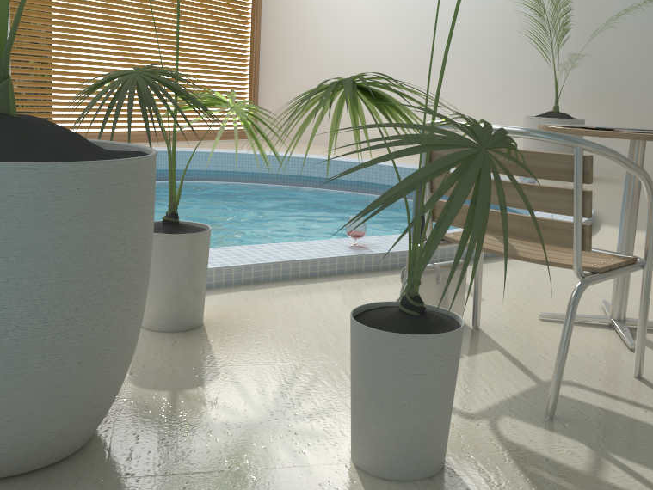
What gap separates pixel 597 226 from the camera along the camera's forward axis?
5043mm

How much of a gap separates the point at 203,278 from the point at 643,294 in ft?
4.50

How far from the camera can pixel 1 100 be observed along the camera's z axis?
1.57 metres

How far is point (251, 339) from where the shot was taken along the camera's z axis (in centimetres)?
247

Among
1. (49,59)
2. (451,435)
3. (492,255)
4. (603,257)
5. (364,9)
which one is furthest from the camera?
(364,9)

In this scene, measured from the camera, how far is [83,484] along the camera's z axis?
1.56 metres

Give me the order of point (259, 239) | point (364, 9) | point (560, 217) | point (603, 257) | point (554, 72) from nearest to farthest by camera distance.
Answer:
1. point (603, 257)
2. point (560, 217)
3. point (259, 239)
4. point (554, 72)
5. point (364, 9)

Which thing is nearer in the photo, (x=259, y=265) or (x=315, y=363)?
(x=315, y=363)

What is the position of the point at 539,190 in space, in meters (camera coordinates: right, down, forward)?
(0.57, -0.14, 1.99)

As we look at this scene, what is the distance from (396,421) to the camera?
5.18ft

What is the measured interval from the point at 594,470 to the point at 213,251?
2.04m

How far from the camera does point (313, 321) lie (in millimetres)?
2674

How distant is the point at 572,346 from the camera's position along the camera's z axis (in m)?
2.53

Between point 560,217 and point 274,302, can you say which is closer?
point 274,302

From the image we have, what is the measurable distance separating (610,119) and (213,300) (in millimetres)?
7176

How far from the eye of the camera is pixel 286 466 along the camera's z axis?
1658 millimetres

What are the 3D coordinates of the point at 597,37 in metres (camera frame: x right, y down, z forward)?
(3.17, -2.43, 8.71)

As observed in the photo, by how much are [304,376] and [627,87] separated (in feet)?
25.1

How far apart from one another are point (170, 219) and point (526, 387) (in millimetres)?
1231

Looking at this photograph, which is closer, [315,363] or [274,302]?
[315,363]

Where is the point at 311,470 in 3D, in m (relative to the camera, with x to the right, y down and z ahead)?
(-0.03, 0.48, 1.64)

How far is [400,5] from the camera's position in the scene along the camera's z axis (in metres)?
10.0

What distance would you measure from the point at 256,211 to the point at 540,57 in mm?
4552
